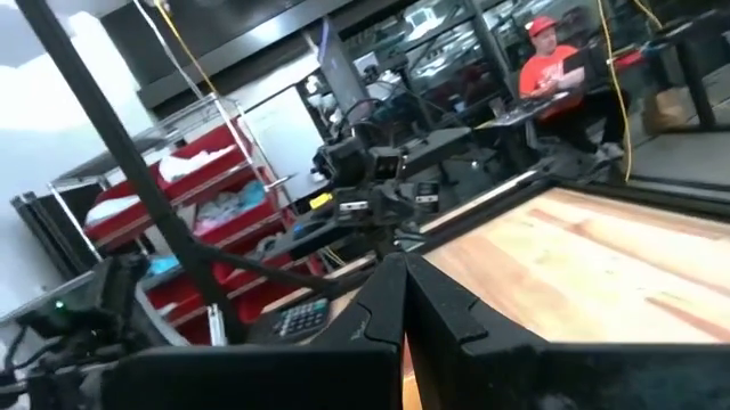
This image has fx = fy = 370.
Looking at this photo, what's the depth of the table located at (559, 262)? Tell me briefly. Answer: 1.6 ft, roughly.
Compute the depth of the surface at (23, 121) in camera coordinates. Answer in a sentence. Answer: It's about 7.6 ft away.
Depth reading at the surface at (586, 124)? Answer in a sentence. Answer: The surface at (586, 124) sits about 8.9 ft away.
